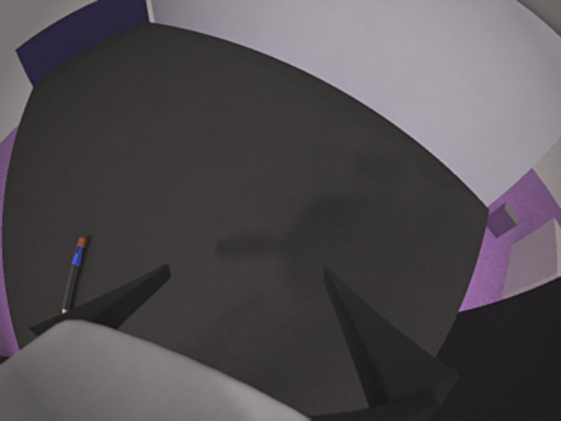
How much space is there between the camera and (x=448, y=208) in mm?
237

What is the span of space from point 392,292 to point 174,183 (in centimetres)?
24.6

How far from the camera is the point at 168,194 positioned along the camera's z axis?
0.216m

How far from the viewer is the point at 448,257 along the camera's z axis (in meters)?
0.204

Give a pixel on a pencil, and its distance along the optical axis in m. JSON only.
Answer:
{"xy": [73, 274], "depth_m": 0.153}

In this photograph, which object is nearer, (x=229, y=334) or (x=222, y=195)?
(x=229, y=334)

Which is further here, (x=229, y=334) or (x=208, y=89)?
(x=208, y=89)

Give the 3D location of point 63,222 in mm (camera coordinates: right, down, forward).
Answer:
(-268, 14, 186)

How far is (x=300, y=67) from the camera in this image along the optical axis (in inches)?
16.48

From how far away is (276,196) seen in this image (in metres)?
0.224

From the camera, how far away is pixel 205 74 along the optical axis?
34.8 cm

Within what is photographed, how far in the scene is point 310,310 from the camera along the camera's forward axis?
17.2 centimetres

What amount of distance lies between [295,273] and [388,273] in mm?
90

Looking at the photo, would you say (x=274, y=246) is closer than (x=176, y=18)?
Yes

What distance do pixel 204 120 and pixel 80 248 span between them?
0.728ft

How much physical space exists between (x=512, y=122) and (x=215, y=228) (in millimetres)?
410

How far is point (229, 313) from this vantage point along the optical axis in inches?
6.55

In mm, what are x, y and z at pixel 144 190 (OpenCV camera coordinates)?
(-150, -22, 217)
